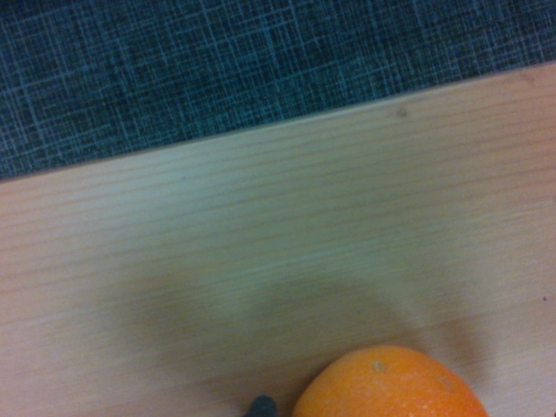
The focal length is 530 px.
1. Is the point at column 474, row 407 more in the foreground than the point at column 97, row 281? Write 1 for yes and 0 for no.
1
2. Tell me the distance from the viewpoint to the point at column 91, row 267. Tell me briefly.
Depth: 6.0 inches.
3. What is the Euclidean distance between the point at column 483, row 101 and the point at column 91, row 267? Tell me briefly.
It's about 4.9 inches.
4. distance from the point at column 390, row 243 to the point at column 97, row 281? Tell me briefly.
Around 3.4 inches, point to point.
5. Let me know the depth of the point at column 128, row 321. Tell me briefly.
That's 6.0 inches.
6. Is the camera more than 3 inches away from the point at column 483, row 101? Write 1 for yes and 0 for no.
1
